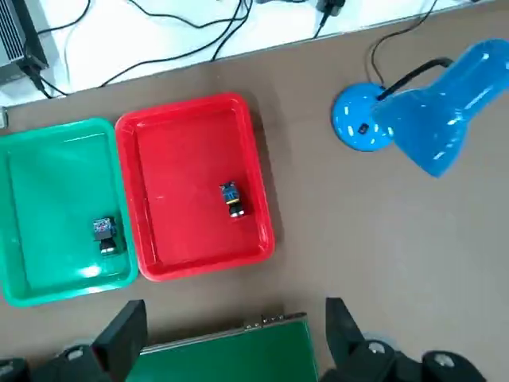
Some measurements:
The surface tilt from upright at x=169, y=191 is 90°.
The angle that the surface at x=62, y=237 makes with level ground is 0°.
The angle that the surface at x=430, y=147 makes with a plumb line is 84°.
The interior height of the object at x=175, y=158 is 3.0 cm.
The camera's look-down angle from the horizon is 87°.
